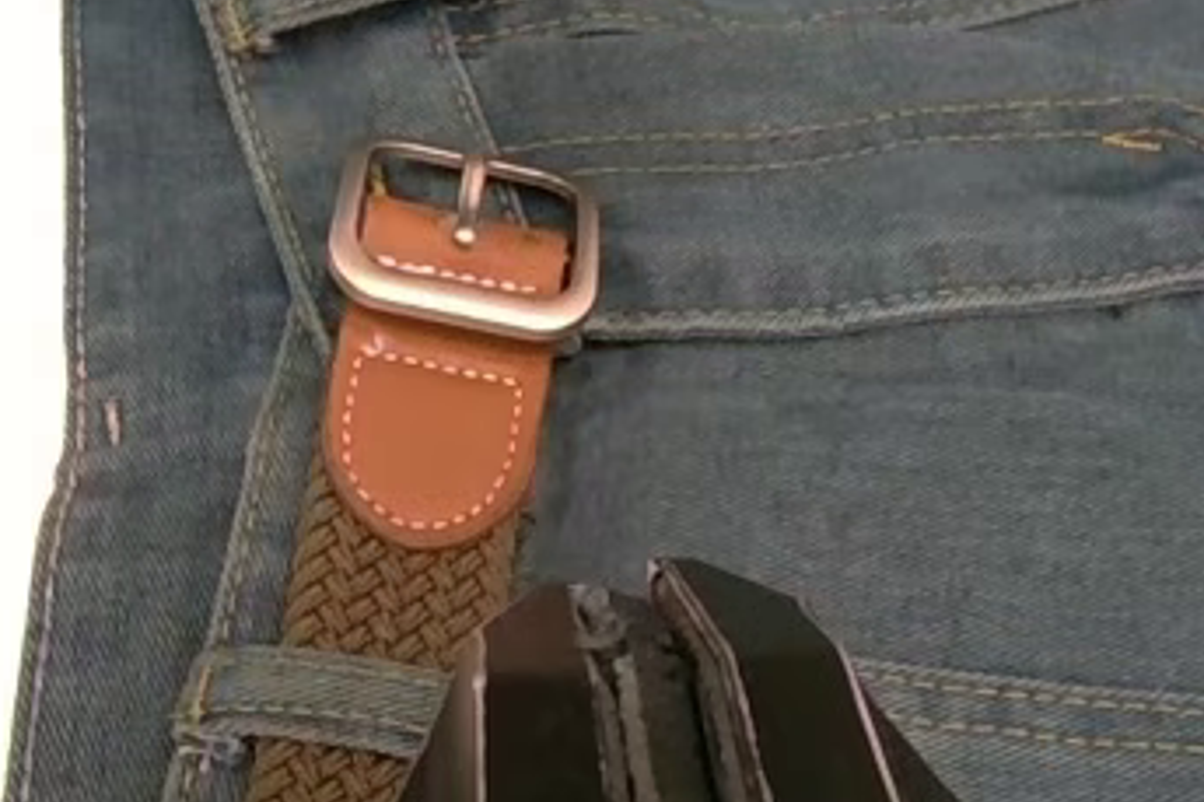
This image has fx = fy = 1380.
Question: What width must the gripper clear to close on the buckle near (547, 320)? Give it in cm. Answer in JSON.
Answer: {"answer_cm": 3.0}

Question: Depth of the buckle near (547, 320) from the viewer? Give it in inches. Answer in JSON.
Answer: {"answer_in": 5.9}

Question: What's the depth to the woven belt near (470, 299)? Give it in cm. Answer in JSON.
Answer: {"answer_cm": 14.8}

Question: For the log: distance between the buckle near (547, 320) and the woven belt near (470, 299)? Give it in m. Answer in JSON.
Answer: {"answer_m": 0.009}

